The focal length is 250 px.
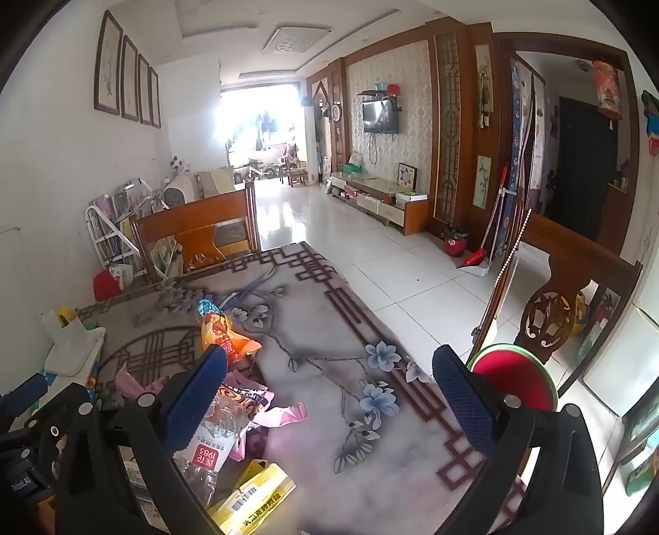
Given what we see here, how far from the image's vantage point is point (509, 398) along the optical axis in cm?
6.2

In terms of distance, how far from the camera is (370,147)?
327.0cm

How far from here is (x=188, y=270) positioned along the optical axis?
0.721 meters

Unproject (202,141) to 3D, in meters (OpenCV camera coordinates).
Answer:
(-1.811, -1.925, 2.882)

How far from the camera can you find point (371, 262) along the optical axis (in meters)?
2.186

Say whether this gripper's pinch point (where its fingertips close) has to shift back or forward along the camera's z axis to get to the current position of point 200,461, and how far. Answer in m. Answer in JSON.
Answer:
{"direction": "forward", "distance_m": 0.048}

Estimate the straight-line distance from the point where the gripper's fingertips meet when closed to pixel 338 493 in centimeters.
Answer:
24.1

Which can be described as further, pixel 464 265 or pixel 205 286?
pixel 464 265

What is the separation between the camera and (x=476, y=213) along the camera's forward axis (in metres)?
2.048

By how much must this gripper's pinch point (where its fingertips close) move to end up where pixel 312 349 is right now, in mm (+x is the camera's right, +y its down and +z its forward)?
(-31, 89, 300)

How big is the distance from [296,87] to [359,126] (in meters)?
2.259

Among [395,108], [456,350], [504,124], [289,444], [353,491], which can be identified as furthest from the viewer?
[395,108]

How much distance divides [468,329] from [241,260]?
4.575ft

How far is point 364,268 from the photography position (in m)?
2.103

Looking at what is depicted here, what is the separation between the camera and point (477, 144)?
5.764 feet

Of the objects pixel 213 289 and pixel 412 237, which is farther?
pixel 412 237

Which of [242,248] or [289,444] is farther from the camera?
[242,248]

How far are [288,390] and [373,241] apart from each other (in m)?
2.303

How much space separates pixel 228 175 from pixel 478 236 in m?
3.123

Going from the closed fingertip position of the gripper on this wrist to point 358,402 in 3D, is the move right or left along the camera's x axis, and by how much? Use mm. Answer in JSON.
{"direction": "right", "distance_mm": 39}

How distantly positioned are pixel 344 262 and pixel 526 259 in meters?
1.952

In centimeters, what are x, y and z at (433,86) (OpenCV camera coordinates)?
(102.3, -189.5, 181.8)

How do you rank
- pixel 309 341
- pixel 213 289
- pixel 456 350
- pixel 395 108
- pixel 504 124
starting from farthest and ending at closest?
pixel 395 108 → pixel 504 124 → pixel 456 350 → pixel 213 289 → pixel 309 341

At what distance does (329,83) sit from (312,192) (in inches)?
82.40

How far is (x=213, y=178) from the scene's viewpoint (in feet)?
9.318

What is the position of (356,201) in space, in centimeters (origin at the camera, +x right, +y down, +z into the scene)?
(36.0, -103.2, 330.4)

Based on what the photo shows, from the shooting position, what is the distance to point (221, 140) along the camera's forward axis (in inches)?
119.55
